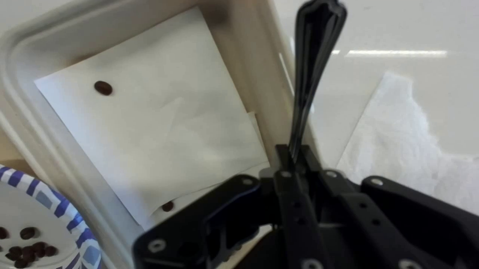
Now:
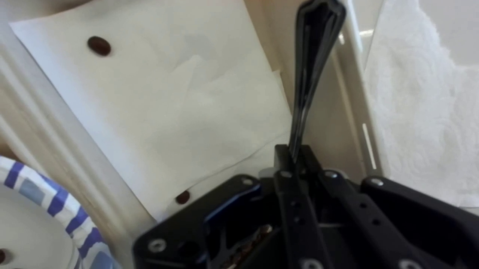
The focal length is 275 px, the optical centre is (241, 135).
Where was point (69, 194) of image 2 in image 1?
[70, 203]
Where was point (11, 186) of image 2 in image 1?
[30, 195]
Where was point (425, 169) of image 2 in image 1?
hidden
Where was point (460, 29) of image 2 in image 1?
[453, 123]
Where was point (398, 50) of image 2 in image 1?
[384, 131]
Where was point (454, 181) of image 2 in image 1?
hidden
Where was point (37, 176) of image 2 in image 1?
[48, 190]
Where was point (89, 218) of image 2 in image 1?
[83, 221]
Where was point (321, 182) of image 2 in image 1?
on the gripper
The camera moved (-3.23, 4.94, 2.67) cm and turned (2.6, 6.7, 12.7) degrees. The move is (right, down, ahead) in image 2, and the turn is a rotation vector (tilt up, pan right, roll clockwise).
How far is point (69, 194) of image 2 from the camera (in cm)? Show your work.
Match in image 1: (70, 203)
Lens distortion: small
With the camera's turn undone = (70, 203) rotated by (-2.6, -6.7, -12.7) degrees = (42, 266)
Disparity in y = 266 - 194 = 72 px
Pixels from centre = 266 - 135 = 131 px
Depth = (focal length * move down - pixels from centre * move ahead) / disparity = (275 * 4.94 - 131 * 2.67) / 72 = (1358.5 - 349.77) / 72 = 1008.73 / 72 = 14.0 cm
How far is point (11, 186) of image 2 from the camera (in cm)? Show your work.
Match in image 1: (30, 195)
Lens distortion: small
With the camera's turn undone = (30, 195) rotated by (-2.6, -6.7, -12.7) degrees = (-7, 270)
Disparity in y = 270 - 186 = 84 px
Pixels from centre = 270 - 135 = 135 px
Depth = (focal length * move down - pixels from centre * move ahead) / disparity = (275 * 4.94 - 135 * 2.67) / 84 = (1358.5 - 360.45) / 84 = 998.05 / 84 = 11.9 cm
